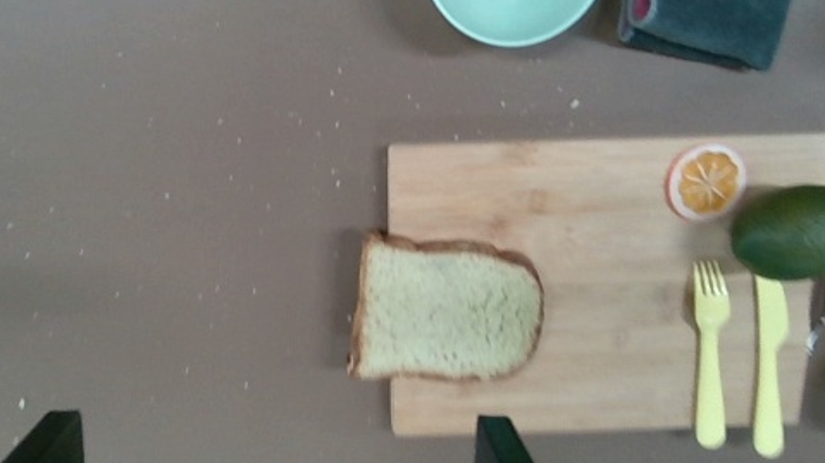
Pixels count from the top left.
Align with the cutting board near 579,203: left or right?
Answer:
right
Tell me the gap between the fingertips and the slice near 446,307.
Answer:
35.0 cm
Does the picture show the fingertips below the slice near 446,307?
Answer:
yes
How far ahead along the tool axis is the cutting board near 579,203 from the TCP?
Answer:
33.5 cm
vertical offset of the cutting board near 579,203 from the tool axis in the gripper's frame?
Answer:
1.0 cm up
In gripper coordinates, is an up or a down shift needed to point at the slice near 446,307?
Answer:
down
